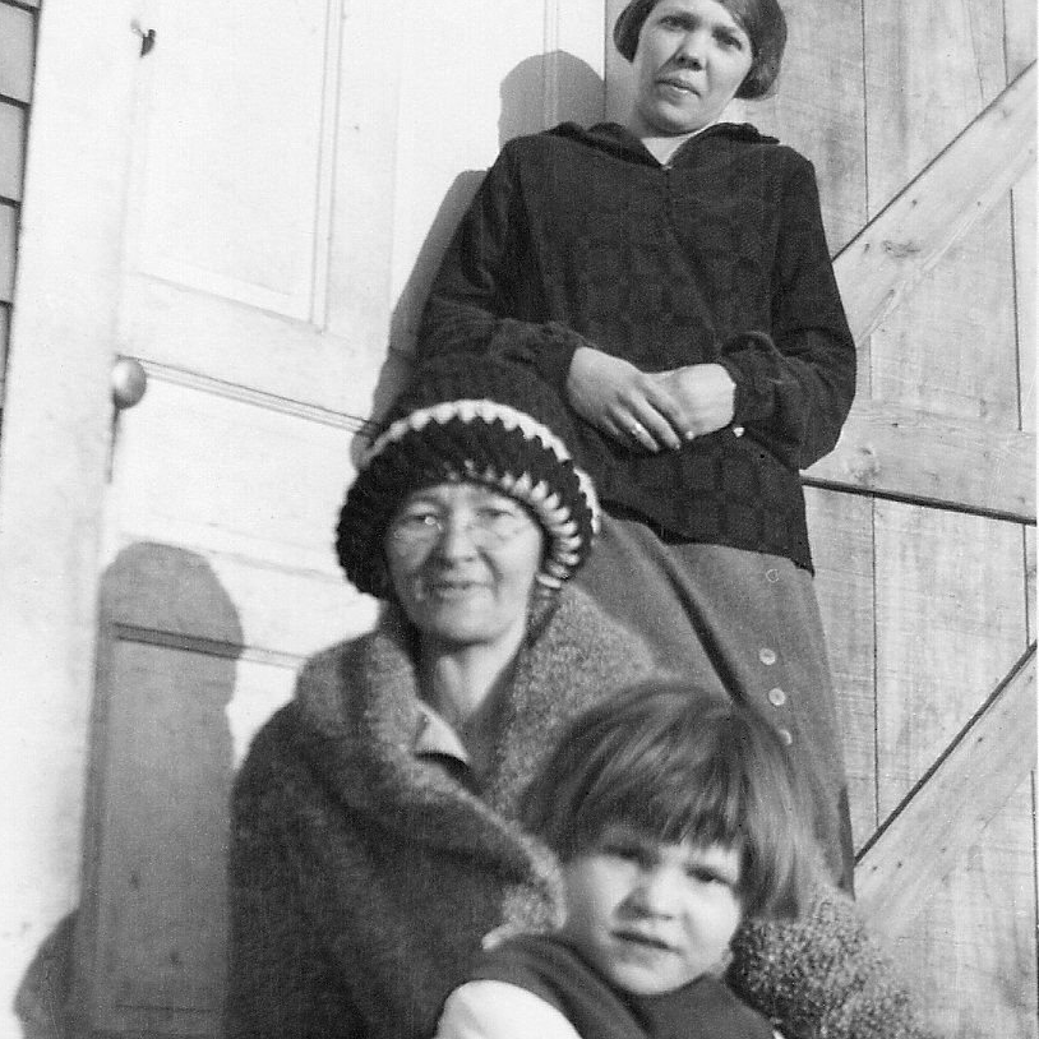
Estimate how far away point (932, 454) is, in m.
2.79
